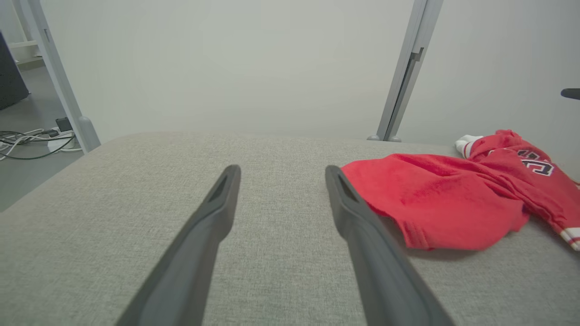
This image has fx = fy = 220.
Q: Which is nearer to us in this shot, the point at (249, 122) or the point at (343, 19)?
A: Going with the point at (343, 19).
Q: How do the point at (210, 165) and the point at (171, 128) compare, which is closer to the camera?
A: Should be the point at (210, 165).
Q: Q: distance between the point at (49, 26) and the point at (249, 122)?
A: Estimated: 607 mm.
